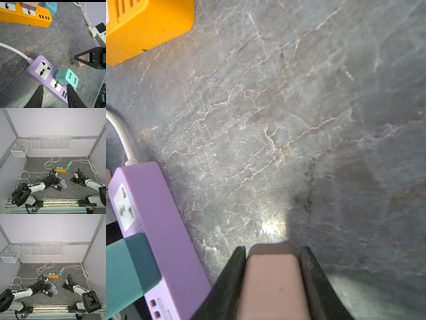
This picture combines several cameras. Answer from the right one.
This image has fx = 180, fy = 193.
Input: How much space is there between your fingertips and the pink plug near (273, 279)? Give it in m.
Output: Approximately 0.022 m
